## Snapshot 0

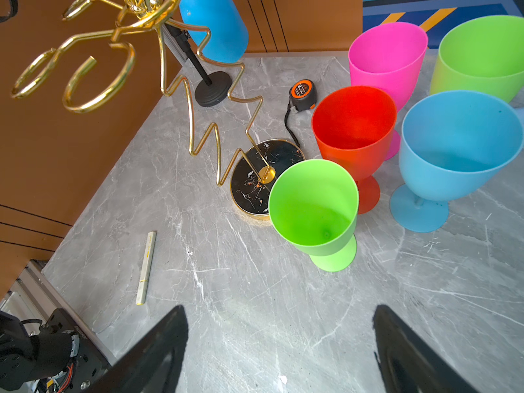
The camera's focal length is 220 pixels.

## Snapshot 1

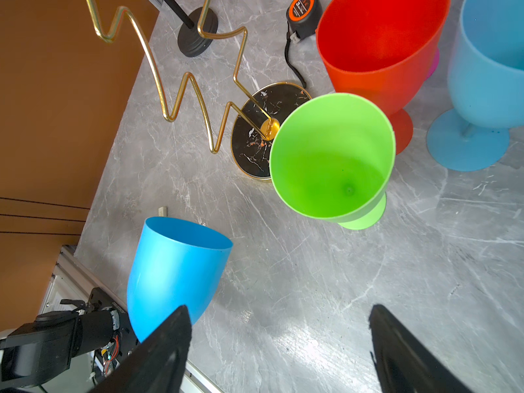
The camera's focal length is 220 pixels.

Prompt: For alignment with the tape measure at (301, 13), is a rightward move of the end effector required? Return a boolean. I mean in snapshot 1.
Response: True

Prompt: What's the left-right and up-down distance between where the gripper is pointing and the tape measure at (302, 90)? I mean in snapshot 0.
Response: 0.039 metres right, 0.060 metres up.

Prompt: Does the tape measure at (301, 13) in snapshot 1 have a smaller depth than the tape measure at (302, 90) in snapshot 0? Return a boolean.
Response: True

